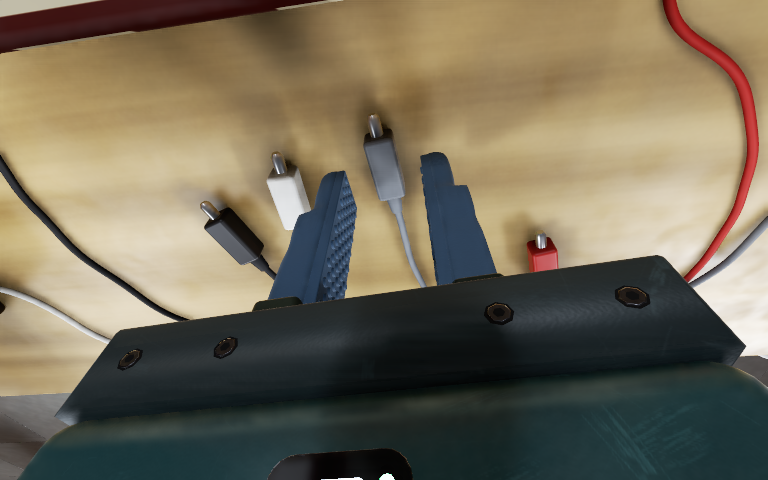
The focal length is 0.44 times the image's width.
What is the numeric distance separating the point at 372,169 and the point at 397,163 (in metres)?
0.011

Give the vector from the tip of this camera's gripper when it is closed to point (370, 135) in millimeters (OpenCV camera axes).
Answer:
(-7, -21, 2)

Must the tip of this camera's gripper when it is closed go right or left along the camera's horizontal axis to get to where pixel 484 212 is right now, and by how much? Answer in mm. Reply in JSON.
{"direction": "right", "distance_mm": 51}

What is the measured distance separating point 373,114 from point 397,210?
47 mm

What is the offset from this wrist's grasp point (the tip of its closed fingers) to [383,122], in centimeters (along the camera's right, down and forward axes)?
(-0.1, -2.7, 0.4)

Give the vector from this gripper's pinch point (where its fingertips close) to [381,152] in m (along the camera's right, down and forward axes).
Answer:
(-0.002, -0.013, -0.002)

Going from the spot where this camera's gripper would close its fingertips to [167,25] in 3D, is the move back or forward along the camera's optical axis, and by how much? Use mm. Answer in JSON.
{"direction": "back", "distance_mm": 77}

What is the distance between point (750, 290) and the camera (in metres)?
0.216

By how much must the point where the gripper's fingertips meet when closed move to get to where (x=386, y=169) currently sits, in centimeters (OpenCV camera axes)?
(0.0, -0.6, 0.3)

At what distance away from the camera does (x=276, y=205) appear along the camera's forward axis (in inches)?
6.58

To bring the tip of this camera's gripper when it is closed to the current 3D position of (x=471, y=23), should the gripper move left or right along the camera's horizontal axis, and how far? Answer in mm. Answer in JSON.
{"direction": "right", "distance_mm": 31}

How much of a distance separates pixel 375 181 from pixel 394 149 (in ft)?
0.056

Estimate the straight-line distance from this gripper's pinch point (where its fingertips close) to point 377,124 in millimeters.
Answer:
24

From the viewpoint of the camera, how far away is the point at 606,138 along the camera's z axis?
15.7 cm

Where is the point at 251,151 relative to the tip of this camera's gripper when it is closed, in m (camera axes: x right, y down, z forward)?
(-0.063, -0.017, 0.013)

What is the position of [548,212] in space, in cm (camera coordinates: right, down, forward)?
(8.6, -1.4, 18.2)

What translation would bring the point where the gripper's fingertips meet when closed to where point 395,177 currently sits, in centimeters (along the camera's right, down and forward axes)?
(0.4, -0.3, 0.6)

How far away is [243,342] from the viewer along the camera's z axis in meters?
0.066

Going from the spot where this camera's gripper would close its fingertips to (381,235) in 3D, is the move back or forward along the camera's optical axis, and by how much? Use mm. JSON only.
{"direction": "forward", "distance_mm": 43}

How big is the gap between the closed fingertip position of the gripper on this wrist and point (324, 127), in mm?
38
